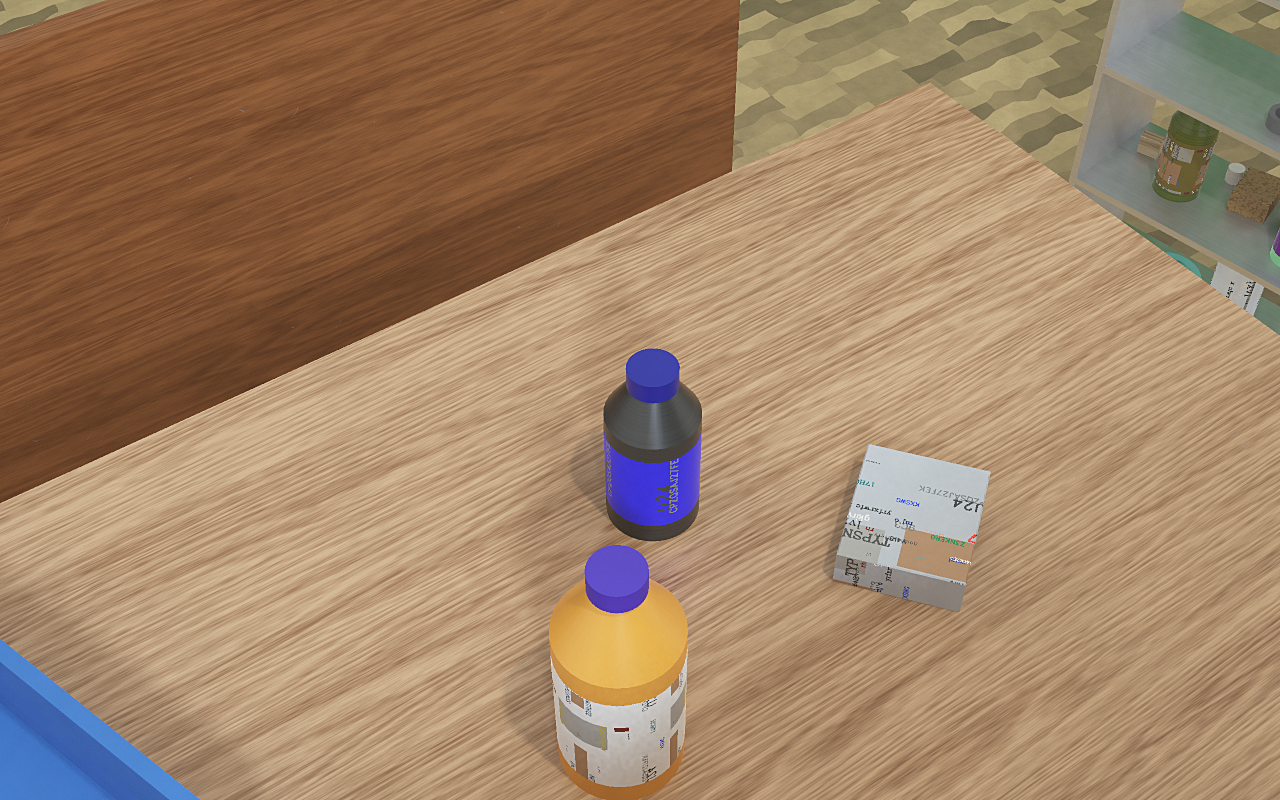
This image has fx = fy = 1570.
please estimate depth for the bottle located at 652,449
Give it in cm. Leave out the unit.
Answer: 87.8
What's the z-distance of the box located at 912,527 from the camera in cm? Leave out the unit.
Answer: 91.1
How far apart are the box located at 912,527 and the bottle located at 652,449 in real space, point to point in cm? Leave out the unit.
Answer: 16.1
